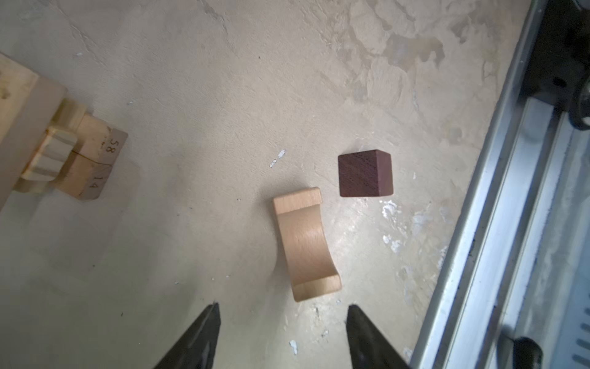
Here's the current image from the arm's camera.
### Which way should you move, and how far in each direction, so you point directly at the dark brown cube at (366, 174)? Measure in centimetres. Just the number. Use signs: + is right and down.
(5.8, -2.6)

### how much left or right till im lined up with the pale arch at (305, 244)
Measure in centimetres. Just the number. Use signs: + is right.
1.6

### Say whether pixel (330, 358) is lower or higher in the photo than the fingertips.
lower

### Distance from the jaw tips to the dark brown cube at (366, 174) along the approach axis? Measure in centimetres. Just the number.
6.6

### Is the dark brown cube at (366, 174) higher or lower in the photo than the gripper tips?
higher

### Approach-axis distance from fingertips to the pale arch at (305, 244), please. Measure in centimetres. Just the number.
4.6

